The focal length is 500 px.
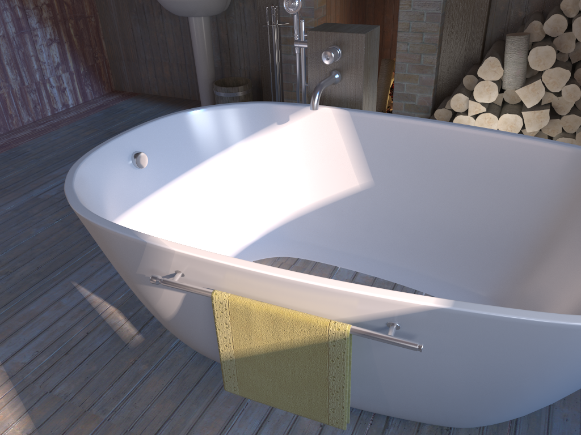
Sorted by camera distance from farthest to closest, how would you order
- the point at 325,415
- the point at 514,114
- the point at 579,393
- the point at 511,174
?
1. the point at 514,114
2. the point at 511,174
3. the point at 579,393
4. the point at 325,415

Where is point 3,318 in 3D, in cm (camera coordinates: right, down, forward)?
(-118, 42, 207)

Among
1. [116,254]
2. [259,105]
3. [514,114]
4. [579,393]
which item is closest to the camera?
[116,254]

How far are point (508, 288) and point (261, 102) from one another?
131cm

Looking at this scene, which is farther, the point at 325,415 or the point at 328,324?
the point at 325,415

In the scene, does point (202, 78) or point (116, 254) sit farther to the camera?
point (202, 78)

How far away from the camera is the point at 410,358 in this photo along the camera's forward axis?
1231mm

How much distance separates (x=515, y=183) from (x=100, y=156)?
5.11 ft

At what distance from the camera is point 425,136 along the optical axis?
79.8 inches

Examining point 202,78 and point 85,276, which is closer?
point 85,276

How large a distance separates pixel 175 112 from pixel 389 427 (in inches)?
60.0

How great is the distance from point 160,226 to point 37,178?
1.58 meters

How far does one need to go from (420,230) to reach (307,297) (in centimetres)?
108

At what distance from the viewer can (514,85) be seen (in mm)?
2817

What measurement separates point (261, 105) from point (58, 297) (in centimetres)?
122

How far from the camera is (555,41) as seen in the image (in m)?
2.70

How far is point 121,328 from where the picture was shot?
1.99 meters

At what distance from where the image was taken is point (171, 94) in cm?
461

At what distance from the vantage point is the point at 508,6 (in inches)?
121

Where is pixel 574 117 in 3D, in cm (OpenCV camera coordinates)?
(159, -56, 283)

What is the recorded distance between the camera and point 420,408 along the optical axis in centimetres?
141

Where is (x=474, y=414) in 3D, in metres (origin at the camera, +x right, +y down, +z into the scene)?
(0.50, 0.54, 1.36)

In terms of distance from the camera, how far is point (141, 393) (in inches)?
67.5
